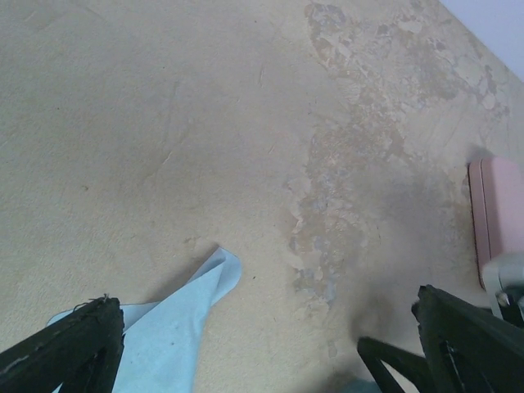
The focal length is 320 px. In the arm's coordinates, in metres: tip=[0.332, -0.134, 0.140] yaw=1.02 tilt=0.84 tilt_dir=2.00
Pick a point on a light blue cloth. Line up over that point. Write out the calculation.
Light blue cloth: pixel (162, 331)
Where the gripper would land: (162, 289)
Gap right in the image ≈ 0.000 m
Gap up in the image ≈ -0.025 m
Image right, in the arm's axes = (cos(yaw), sin(yaw)) = (cos(1.02), sin(1.02)) = (0.523, 0.852)
Image up, in the arm's axes = (-sin(yaw), cos(yaw)) = (-0.852, 0.523)
Move = gap right × image right + gap up × image up = 0.000 × (0.523, 0.852) + (-0.025) × (-0.852, 0.523) = (0.021, -0.013) m
New position = tip + move = (0.332, -0.134) + (0.021, -0.013) = (0.353, -0.147) m
Distance to move = √(0.021² + (-0.013)²) = 0.025 m
Lined up before moving (within 0.02 m)? 0.025 ≥ 0.02, so no
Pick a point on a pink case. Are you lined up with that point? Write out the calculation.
Pink case: pixel (495, 180)
Where the gripper would land: (162, 289)
Gap right in the image ≈ 0.370 m
Gap up in the image ≈ 0.111 m
Image right, in the arm's axes = (cos(yaw), sin(yaw)) = (cos(1.02), sin(1.02)) = (0.523, 0.852)
Image up, in the arm's axes = (-sin(yaw), cos(yaw)) = (-0.852, 0.523)
Move = gap right × image right + gap up × image up = 0.370 × (0.523, 0.852) + 0.111 × (-0.852, 0.523) = (0.099, 0.373) m
New position = tip + move = (0.332, -0.134) + (0.099, 0.373) = (0.431, 0.239) m
Distance to move = √(0.099² + 0.373²) = 0.386 m
Lined up (within 0.02 m)? 0.386 ≥ 0.02, so no
